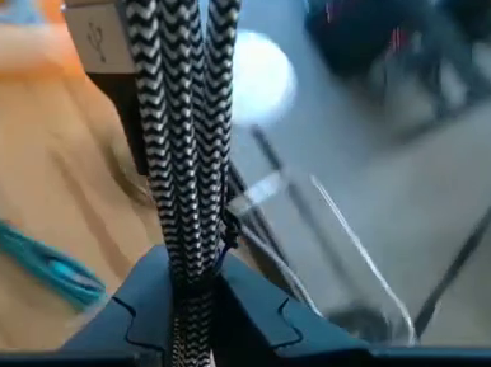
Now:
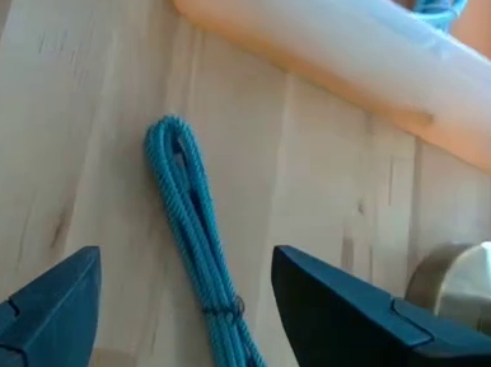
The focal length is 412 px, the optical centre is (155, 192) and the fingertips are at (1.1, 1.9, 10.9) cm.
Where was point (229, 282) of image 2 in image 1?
out of view
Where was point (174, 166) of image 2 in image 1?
out of view
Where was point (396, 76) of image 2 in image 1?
[9, 56]
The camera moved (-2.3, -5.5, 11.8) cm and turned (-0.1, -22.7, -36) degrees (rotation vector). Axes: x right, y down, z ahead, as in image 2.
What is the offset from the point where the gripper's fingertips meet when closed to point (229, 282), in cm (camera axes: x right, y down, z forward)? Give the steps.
Same point in image 1: out of view, so can't triangulate
Depth ≈ 17.1 cm
Right of the camera = (x − centre x) × depth ÷ focal length = (229 − 155) × 17.1 ÷ 412 = 3.1 cm
Down from the camera = (y − centre y) × depth ÷ focal length = (282 − 192) × 17.1 ÷ 412 = 3.7 cm
Offset = (right, down, depth) − fingertips = (3.1, 3.7, 17.1) − (1.1, 1.9, 10.9) = (2.0, 1.8, 6.2) cm
Between the fingers? no
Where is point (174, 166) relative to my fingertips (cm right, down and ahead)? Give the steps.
Same point in image 1: out of view, so can't triangulate
Depth ≈ 17.1 cm
Right of the camera = (x − centre x) × depth ÷ focal length = (174 − 155) × 17.1 ÷ 412 = 0.8 cm
Down from the camera = (y − centre y) × depth ÷ focal length = (166 − 192) × 17.1 ÷ 412 = -1.1 cm
Offset = (right, down, depth) − fingertips = (0.8, -1.1, 17.1) − (1.1, 1.9, 10.9) = (-0.3, -3.0, 6.2) cm
Between the fingers? no
